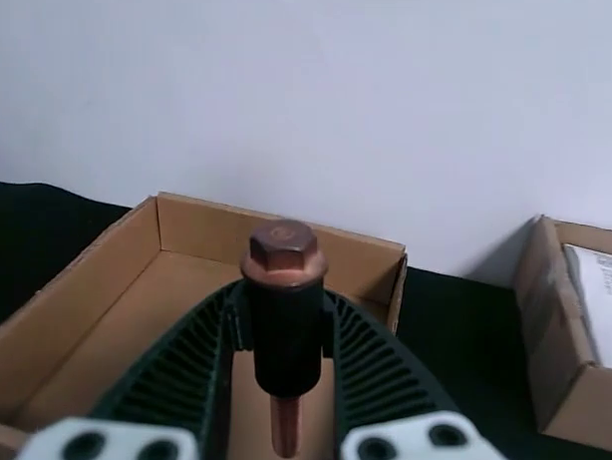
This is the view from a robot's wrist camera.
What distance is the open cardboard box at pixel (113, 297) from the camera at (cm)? 24.5 centimeters
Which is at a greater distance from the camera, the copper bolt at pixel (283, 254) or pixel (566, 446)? Pixel (566, 446)
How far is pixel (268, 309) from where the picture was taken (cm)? 10.6 centimeters
